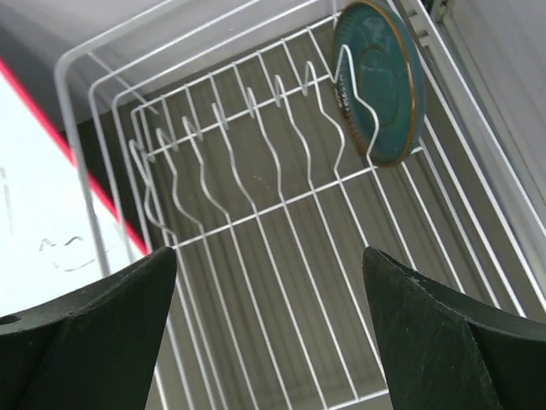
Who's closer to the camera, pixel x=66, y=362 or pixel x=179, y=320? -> Pixel x=66, y=362
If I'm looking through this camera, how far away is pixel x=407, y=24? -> Approx. 37.5 centimetres
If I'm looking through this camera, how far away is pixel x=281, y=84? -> Approx. 38.4 centimetres
